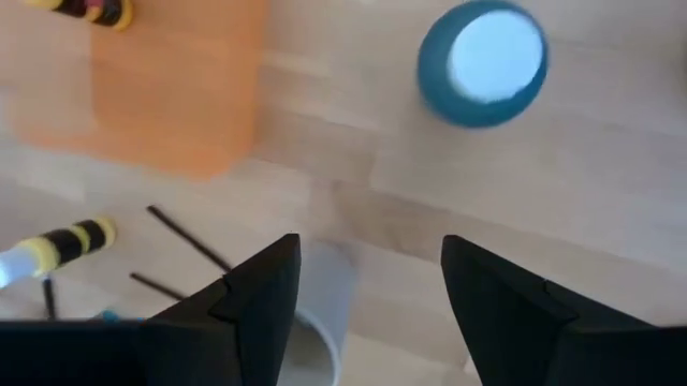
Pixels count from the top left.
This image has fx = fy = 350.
- depth at the surface at <131, 317>: 38.3 cm
- the surface at <335, 47> rearward offset from the surface at <428, 92>: 13.6 cm
- 3D dist the surface at <481, 332> to the surface at <458, 214>: 21.1 cm
- Euclidean the surface at <435, 63>–the surface at <335, 47>: 16.5 cm
